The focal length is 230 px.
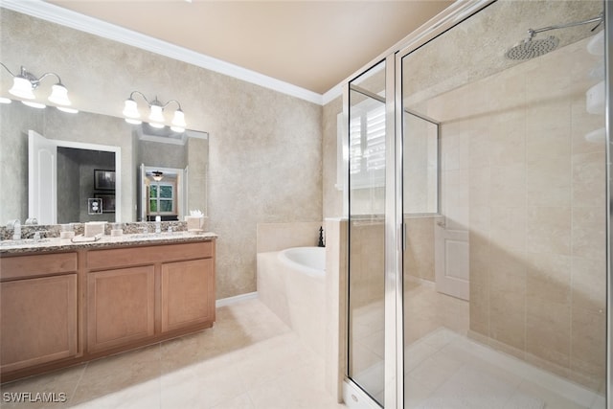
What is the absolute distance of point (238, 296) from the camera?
270 centimetres

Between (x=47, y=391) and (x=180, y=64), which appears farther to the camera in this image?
(x=180, y=64)

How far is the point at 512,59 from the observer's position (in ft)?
5.03

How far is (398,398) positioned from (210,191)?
239 centimetres

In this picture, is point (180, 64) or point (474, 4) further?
point (180, 64)

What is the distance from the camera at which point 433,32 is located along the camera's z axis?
1.01 metres

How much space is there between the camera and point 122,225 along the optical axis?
2121 mm

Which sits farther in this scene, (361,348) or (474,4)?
(361,348)

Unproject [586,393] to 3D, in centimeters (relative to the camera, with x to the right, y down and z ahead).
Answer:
(152, 103, 123)

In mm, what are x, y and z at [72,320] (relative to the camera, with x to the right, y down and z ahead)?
(-1603, 794, 1546)

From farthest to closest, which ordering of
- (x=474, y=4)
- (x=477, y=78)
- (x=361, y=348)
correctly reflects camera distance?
(x=477, y=78)
(x=361, y=348)
(x=474, y=4)

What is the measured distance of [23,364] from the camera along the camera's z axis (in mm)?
1430

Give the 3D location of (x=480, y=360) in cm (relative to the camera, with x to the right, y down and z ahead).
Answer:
(122, 110, 159)

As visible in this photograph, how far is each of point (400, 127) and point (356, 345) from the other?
1.25 meters

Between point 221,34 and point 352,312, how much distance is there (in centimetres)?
263

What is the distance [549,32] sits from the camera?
1.37 meters

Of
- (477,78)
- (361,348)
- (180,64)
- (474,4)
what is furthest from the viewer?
(180,64)

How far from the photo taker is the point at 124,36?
82.7 inches

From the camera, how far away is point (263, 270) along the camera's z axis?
8.73 ft

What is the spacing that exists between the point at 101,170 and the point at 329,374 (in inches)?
98.8

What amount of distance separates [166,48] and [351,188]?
2.41 meters

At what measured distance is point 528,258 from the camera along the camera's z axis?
154 centimetres

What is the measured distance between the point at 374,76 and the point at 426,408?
1.85m
